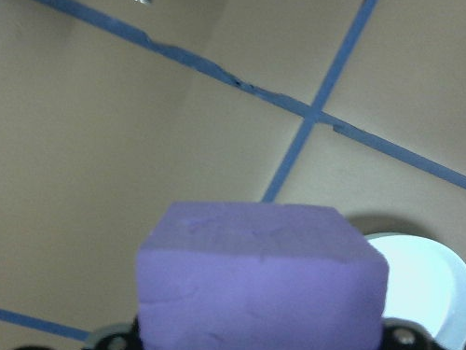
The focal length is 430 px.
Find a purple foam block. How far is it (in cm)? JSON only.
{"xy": [243, 282], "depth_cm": 10.3}
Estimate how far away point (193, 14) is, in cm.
29.4
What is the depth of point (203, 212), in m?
0.130
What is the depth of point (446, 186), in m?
0.363
